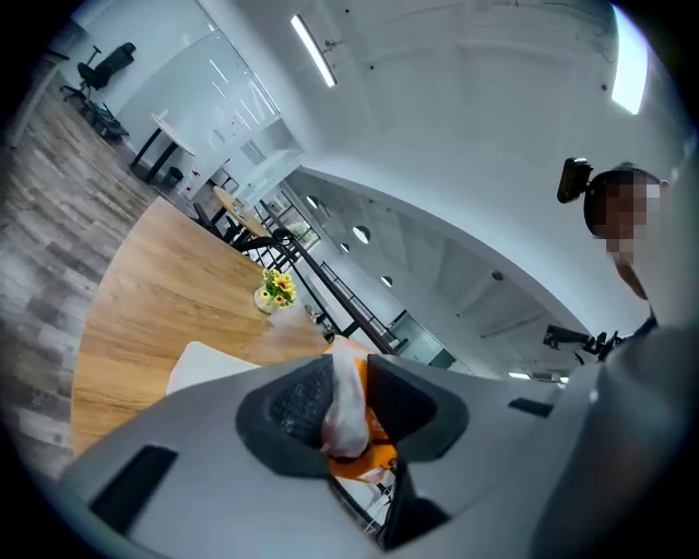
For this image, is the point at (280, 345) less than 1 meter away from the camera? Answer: yes
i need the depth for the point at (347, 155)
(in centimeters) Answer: 259.5 centimeters, roughly.
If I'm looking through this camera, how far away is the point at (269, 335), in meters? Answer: I'd estimate 0.545 meters.
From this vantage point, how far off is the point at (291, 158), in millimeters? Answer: It's roughly 3108 millimeters from the lens.
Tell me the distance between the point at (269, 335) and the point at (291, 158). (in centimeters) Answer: Around 394.7 centimeters.
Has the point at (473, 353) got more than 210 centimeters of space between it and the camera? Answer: yes
